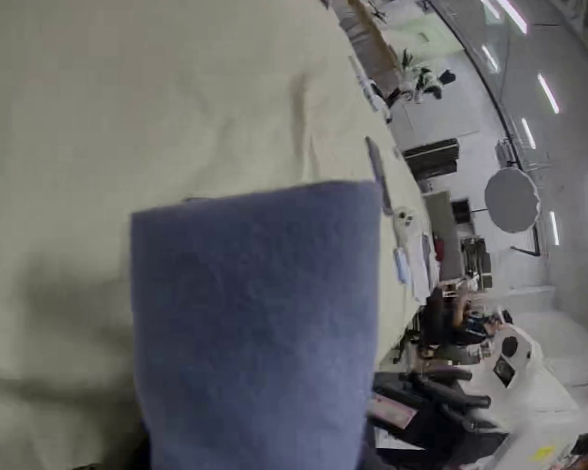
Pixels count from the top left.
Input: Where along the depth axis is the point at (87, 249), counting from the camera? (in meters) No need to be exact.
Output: It's 0.09 m away.
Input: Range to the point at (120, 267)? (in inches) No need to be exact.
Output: That's 4 in.
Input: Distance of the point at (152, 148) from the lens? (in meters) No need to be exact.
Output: Maybe 0.13 m.
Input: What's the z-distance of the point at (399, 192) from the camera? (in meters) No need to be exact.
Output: Roughly 0.77 m from the viewpoint.
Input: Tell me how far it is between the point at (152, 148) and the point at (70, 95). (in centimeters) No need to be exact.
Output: Around 5 cm, point to point.
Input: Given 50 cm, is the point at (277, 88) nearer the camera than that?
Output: yes
